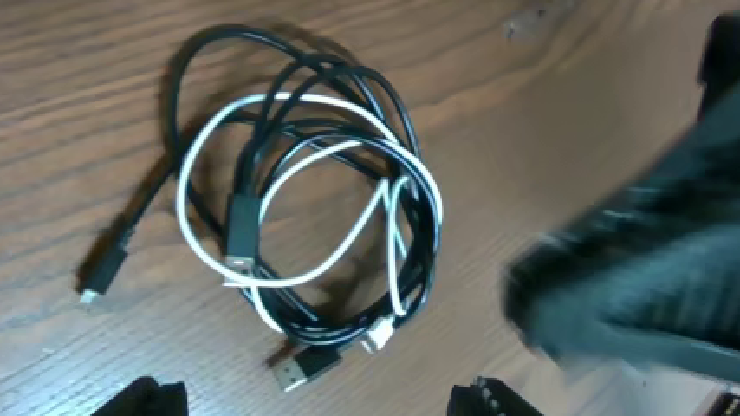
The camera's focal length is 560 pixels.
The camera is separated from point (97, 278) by 8.8 inches.
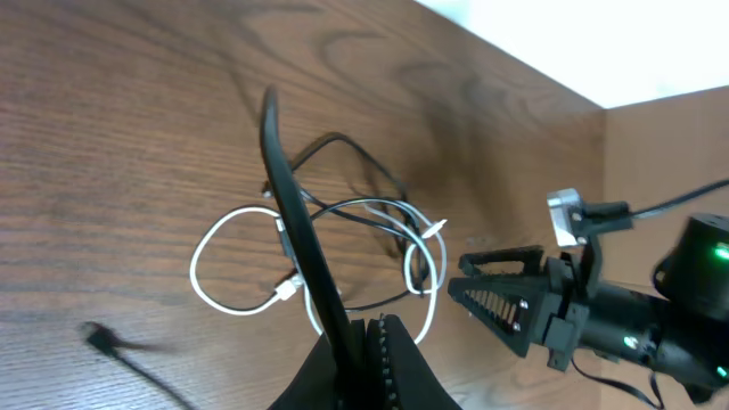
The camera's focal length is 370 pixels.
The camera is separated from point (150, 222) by 11.1 inches.
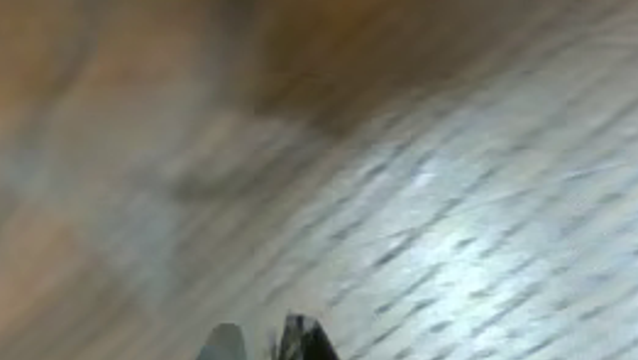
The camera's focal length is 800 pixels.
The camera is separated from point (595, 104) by 4.4 inches.
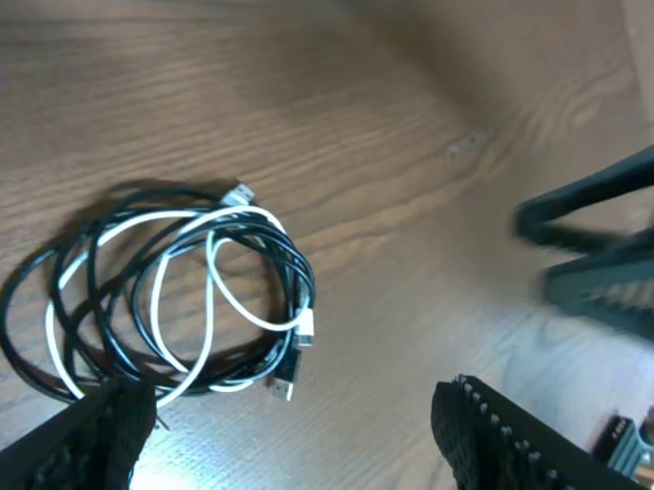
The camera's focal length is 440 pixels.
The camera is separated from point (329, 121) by 13.5 inches.
